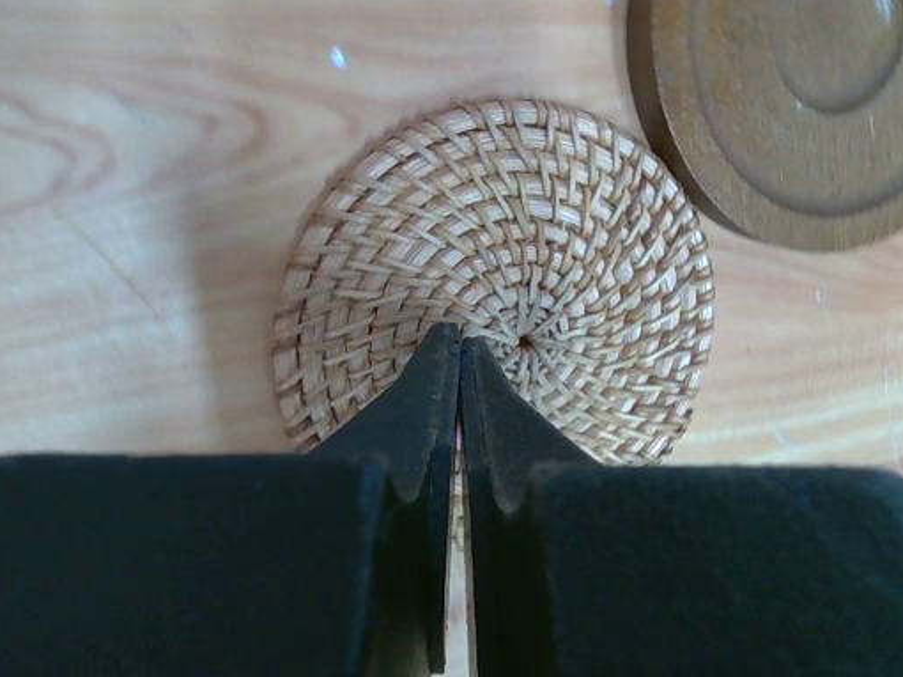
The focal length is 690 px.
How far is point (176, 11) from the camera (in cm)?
12.9
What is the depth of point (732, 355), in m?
0.18
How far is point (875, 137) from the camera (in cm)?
17.3
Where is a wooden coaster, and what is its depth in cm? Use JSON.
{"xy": [822, 46], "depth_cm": 16.5}
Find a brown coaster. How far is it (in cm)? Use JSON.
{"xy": [514, 220], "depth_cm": 15.1}
